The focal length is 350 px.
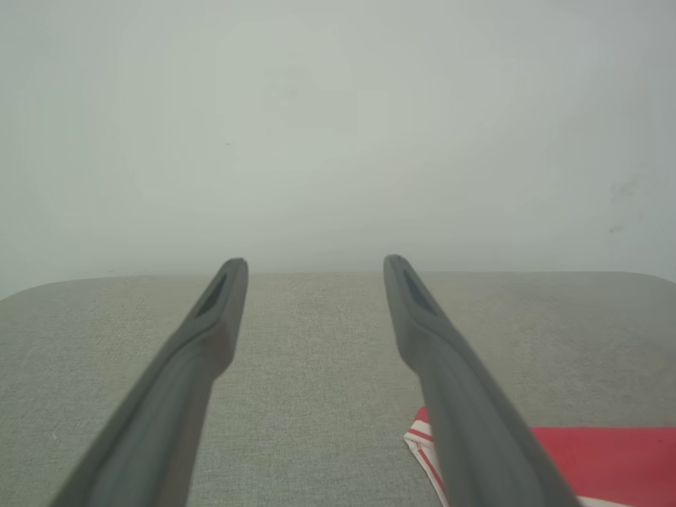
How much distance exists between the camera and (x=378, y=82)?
593mm

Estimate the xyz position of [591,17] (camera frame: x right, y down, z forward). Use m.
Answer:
(0.453, -0.423, 0.589)

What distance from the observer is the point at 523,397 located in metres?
0.339

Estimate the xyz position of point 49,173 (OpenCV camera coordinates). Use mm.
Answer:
(-519, -144, 595)

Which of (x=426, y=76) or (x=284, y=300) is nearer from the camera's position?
(x=284, y=300)

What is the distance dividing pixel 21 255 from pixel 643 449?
98.3 cm

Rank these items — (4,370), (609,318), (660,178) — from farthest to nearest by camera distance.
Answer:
(660,178)
(609,318)
(4,370)

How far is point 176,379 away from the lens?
6.4 cm

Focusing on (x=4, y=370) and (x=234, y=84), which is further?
(x=234, y=84)

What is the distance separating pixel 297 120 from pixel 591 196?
655 mm

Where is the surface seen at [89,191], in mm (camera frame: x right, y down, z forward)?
(-460, -115, 618)

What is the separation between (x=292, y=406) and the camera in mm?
315

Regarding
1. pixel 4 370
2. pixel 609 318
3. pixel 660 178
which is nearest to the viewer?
pixel 4 370

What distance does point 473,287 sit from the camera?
1.725ft

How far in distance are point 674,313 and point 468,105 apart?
1.508 ft

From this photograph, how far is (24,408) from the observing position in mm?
293

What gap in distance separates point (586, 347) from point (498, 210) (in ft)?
1.277

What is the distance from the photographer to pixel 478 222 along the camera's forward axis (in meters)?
0.746

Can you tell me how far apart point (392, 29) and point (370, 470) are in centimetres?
61.5

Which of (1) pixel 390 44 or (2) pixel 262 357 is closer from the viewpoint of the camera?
(2) pixel 262 357

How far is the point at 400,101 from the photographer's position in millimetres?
611

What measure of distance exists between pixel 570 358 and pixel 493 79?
1.604 feet

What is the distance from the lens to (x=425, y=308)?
84 millimetres
